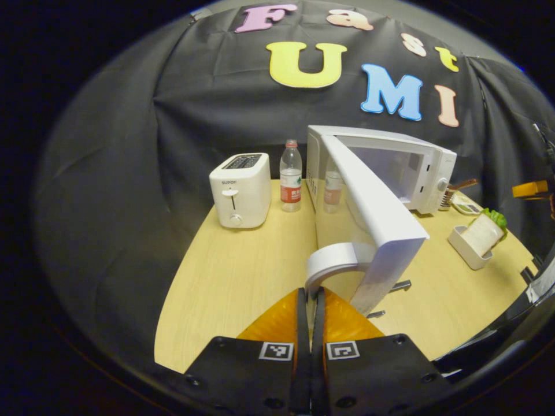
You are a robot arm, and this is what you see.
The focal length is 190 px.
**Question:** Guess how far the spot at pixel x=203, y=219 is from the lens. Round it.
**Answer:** 0.87 m

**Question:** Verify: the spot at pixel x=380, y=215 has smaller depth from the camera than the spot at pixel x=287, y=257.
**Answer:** Yep

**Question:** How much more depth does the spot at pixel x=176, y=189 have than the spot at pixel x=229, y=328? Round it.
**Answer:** 0.54 m

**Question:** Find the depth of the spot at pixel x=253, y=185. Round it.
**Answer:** 0.43 m

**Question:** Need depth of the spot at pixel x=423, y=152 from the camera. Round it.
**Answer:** 0.39 m

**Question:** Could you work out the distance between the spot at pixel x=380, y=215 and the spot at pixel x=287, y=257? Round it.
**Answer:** 0.33 m

